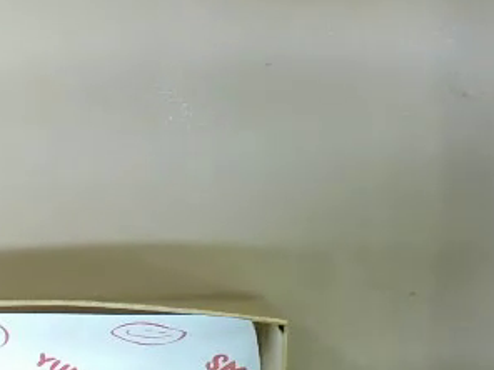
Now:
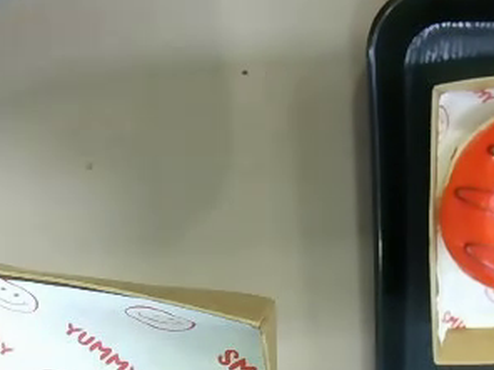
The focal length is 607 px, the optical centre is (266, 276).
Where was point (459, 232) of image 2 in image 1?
out of view
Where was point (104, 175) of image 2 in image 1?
out of view
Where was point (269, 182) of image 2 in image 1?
out of view
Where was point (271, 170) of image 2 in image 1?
out of view
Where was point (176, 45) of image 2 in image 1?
out of view
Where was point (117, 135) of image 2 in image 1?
out of view
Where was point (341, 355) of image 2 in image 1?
out of view
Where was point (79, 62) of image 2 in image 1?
out of view
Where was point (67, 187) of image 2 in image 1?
out of view
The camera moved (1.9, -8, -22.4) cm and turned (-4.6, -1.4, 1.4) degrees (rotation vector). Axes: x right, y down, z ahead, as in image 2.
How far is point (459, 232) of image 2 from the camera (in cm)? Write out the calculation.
In image 1: out of view, so can't triangulate
Depth ≈ 26.5 cm
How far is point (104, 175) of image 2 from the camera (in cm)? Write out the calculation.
In image 1: out of view, so can't triangulate
Depth ≈ 31.3 cm
